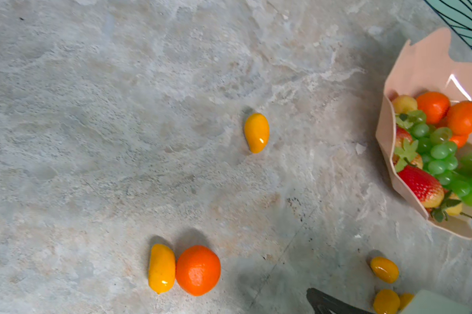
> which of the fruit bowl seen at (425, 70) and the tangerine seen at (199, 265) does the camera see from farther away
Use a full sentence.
For the fruit bowl seen at (425, 70) versus the tangerine seen at (199, 265), the deeper object is the fruit bowl.
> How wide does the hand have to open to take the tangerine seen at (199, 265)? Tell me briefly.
Width-wise, the tangerine seen at (199, 265) comes in at 4.1 centimeters.
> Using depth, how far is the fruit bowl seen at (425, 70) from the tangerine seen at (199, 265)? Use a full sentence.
The segment joining the fruit bowl seen at (425, 70) and the tangerine seen at (199, 265) has a length of 41.8 centimeters.
